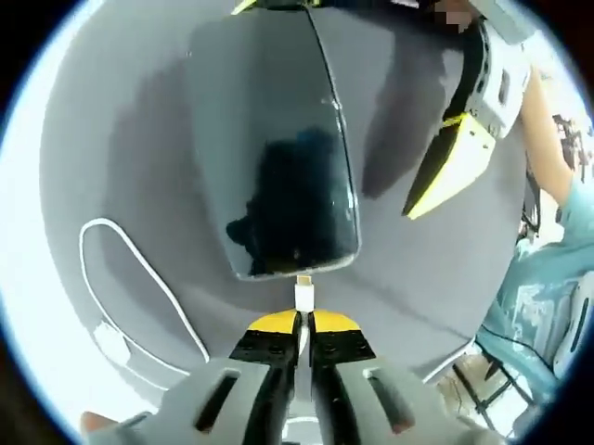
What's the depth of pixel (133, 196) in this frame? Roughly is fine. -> 0.10 metres
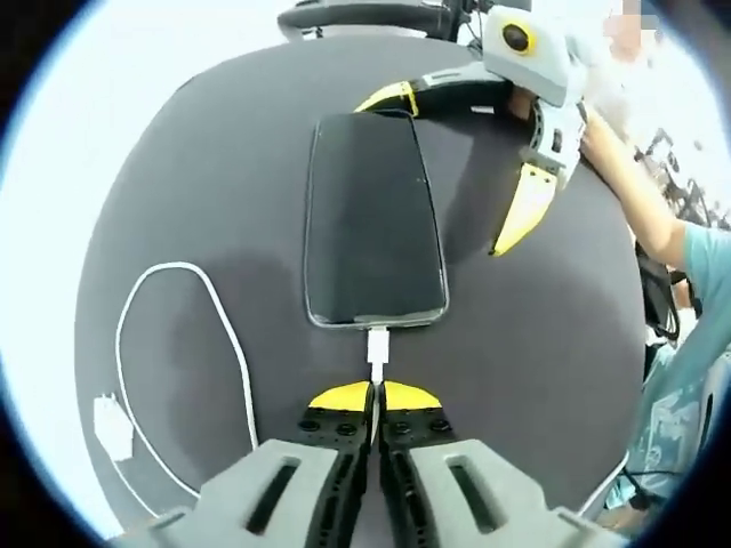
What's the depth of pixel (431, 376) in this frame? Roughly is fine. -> 0.12 metres
